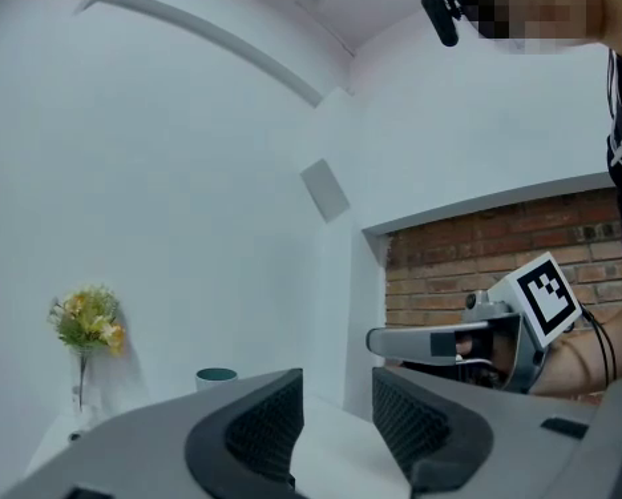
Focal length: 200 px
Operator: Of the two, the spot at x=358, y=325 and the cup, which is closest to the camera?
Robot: cup
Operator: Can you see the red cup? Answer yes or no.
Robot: no
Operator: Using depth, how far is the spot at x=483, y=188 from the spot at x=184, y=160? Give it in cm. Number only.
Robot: 85.6
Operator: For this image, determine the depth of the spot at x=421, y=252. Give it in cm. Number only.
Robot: 68.0
